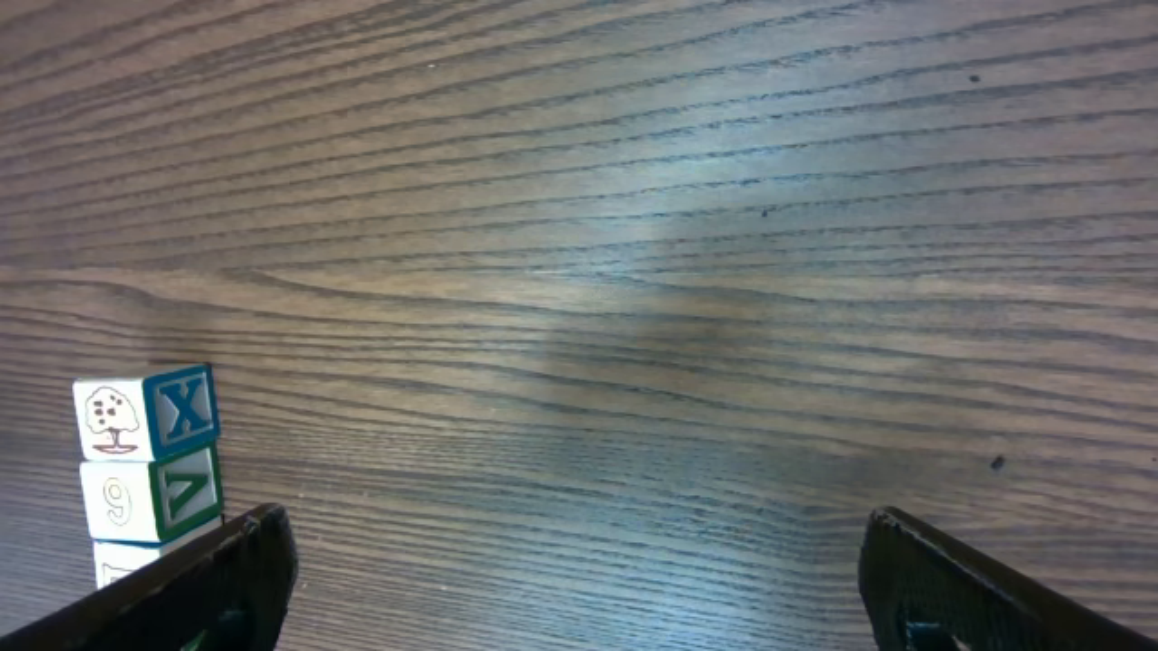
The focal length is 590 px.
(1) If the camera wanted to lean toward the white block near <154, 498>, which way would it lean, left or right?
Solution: Left.
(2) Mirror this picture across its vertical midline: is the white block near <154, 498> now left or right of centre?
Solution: Right.
